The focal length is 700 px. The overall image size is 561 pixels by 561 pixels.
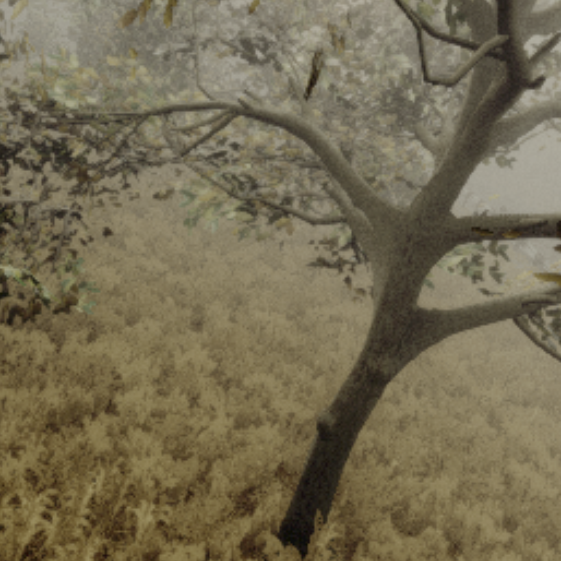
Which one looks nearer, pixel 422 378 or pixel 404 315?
pixel 404 315

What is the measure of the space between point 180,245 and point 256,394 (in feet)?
16.8

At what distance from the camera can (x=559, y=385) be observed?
1310 centimetres

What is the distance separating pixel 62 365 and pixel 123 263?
14.3 feet

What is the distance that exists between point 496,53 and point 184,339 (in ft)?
22.5

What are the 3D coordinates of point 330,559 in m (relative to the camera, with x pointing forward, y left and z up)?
(7.58, -0.53, -2.71)

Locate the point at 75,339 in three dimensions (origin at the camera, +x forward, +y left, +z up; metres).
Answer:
(9.65, 2.70, -0.70)

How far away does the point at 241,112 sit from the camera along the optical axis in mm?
7282

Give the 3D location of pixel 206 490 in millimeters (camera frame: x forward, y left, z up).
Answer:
(8256, 793, -2220)

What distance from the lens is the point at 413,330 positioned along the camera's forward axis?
6924 mm

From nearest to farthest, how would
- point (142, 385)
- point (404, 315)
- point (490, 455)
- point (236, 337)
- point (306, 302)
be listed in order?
point (404, 315), point (142, 385), point (490, 455), point (236, 337), point (306, 302)

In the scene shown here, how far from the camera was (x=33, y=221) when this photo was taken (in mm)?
7674

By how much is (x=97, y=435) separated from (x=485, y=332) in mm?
10288

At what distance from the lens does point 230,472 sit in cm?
827

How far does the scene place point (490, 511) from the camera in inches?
357

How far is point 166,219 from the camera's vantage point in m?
16.9

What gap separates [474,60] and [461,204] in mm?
33448

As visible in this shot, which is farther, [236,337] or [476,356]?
[476,356]

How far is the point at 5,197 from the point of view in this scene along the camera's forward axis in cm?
697

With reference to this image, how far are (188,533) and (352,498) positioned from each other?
1.81 m

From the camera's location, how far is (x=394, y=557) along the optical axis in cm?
769

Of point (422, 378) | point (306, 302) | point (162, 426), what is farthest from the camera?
point (306, 302)
